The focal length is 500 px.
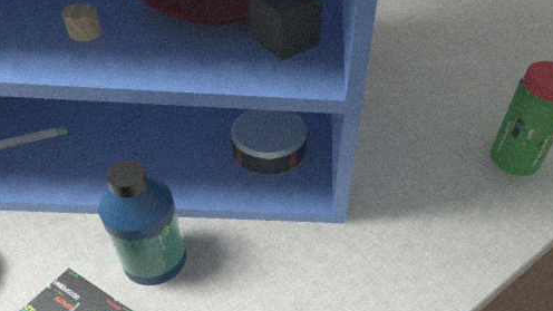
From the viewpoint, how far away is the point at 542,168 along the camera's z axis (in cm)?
58.8

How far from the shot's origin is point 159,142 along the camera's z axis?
606 mm

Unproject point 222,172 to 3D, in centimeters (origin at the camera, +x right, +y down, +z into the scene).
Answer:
(-5.9, 1.9, 57.1)

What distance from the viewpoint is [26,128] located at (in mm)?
623

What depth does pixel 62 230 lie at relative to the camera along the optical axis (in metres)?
0.536

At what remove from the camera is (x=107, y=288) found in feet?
1.600

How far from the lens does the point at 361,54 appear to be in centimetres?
38.3

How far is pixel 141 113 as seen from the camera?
642 mm

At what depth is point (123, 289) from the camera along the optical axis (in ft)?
1.595

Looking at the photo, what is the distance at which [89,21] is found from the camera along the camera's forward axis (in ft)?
1.525
